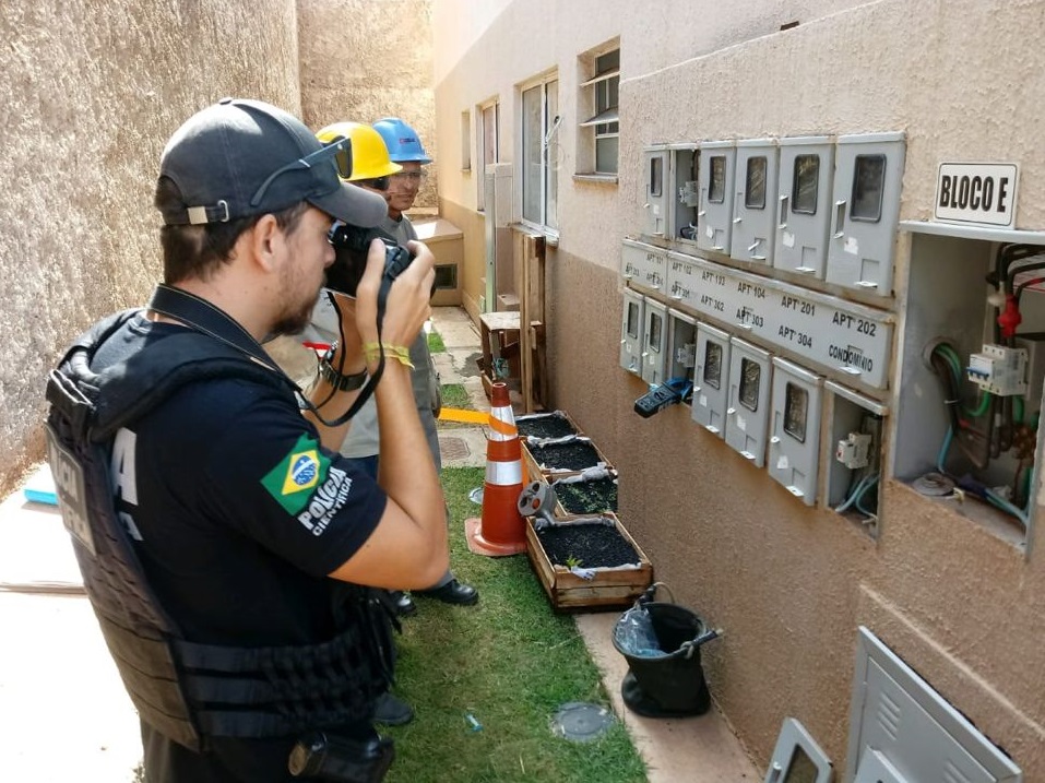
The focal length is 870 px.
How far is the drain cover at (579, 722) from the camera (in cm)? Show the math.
Endpoints: (550, 722), (615, 722)
True size: about 24.5 cm
Size in pixels = 615 - 550 = 65 px
Distance from the camera = focal length * true size / size in pixels = 870 * 24.5 / 65 = 327.9 cm
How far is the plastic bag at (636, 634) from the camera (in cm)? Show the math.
Endpoints: (634, 603), (656, 657)
True size: about 22.7 cm
Size in pixels = sqrt((656 - 634)^2 + (657 - 603)^2) = 58 px
Distance from the camera = focal length * true size / size in pixels = 870 * 22.7 / 58 = 340.5 cm
